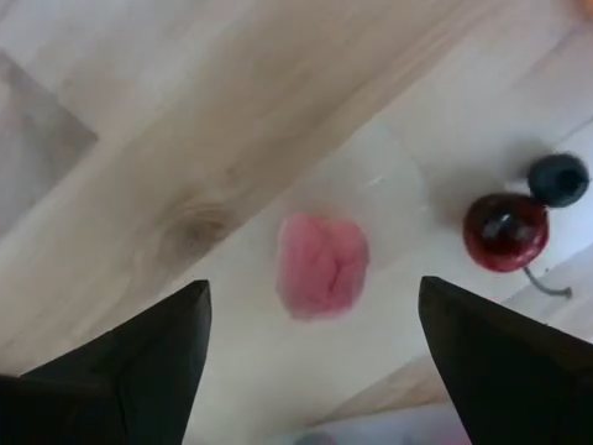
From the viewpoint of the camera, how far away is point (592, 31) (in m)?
0.11

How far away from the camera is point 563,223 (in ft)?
0.46

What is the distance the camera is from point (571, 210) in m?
0.14

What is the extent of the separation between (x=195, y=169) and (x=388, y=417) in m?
0.14

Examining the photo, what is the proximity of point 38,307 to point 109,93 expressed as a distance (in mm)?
74

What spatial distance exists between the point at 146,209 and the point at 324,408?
4.38 inches

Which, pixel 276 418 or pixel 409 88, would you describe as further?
pixel 276 418

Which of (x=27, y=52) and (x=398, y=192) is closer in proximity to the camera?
(x=27, y=52)

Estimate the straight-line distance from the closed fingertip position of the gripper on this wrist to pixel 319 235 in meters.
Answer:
0.02

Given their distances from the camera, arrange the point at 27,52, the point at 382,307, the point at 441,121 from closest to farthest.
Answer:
1. the point at 27,52
2. the point at 441,121
3. the point at 382,307

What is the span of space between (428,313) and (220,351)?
7.8 cm

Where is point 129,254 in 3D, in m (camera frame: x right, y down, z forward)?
(-0.052, 0.010, 0.121)

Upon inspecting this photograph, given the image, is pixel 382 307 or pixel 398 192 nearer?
pixel 398 192

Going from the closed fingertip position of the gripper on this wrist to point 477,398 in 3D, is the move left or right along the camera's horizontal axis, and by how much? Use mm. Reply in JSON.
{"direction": "right", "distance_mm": 32}

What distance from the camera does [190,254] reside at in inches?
4.89

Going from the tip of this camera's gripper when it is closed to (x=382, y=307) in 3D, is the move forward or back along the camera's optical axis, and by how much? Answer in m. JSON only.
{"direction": "forward", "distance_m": 0.036}

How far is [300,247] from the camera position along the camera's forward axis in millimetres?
125

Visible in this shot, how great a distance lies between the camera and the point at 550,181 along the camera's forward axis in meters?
0.12

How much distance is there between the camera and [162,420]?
0.07m

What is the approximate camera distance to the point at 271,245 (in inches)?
5.01

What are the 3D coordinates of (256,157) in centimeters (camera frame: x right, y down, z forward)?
(-1.2, -1.8, 11.3)

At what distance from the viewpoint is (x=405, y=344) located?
0.16 metres

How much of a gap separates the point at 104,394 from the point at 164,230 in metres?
0.07

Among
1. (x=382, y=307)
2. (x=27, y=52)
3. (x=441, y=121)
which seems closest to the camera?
(x=27, y=52)

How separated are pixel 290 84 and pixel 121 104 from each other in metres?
0.04

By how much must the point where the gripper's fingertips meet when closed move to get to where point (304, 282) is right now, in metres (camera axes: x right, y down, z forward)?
(-0.002, -0.001, 0.017)

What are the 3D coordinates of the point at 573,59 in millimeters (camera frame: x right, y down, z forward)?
(76, -45, 114)
